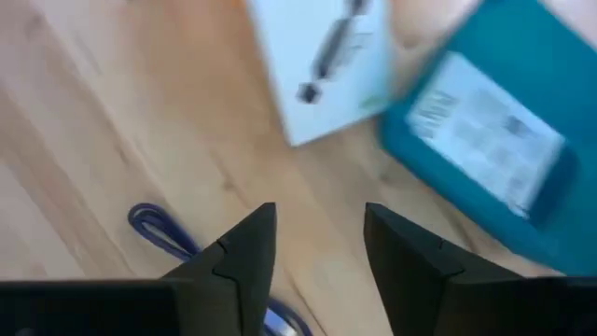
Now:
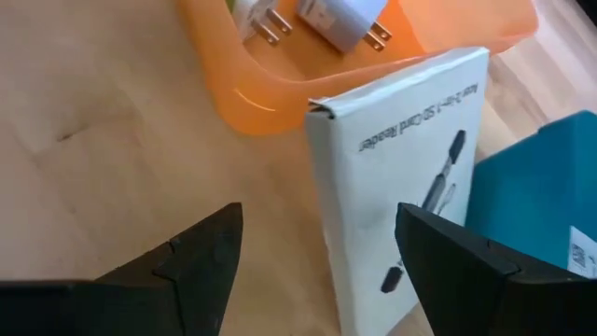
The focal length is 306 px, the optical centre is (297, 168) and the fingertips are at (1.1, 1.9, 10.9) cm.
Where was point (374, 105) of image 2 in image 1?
out of view
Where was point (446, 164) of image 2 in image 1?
[351, 12]
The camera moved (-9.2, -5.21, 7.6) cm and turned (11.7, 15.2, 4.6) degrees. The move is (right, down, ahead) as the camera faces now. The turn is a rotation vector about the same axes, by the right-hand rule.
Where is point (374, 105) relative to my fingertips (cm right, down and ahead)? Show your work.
Match in image 1: out of view, so can't triangulate
Depth by eye: about 9.3 cm
Right of the camera = (x - centre x) * depth / focal length = (374 - 297) * 9.3 / 306 = 2.3 cm
Down from the camera = (y - centre y) * depth / focal length = (105 - 168) * 9.3 / 306 = -1.9 cm
Offset = (right, down, depth) - fingertips = (2.3, -1.9, 9.3) - (1.1, 1.9, 10.9) = (1.2, -3.8, -1.6) cm
Between the fingers? no
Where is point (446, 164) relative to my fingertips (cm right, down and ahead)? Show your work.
Match in image 1: (351, 12)
Lens distortion: small
With the camera's turn undone = (351, 12) rotated by (-11.7, -15.2, -4.6) degrees = (259, 85)
Disparity in x = 259 - 446 = -187 px
Pixels from centre = 259 - 297 = -38 px
Depth = (focal length * move right - pixels from centre * move ahead) / disparity = (306 * (-9.2) - (-38) * 7.6) / (-187) = (-2815.2 - (-288.8)) / (-187) = -2526.4 / (-187) = 13.5 cm
Right of the camera = (x - centre x) * depth / focal length = (446 - 297) * 13.5 / 306 = 6.6 cm
Down from the camera = (y - centre y) * depth / focal length = (164 - 168) * 13.5 / 306 = -0.2 cm
Offset = (right, down, depth) - fingertips = (6.6, -0.2, 13.5) - (1.1, 1.9, 10.9) = (5.5, -2.1, 2.6) cm
Between the fingers? no
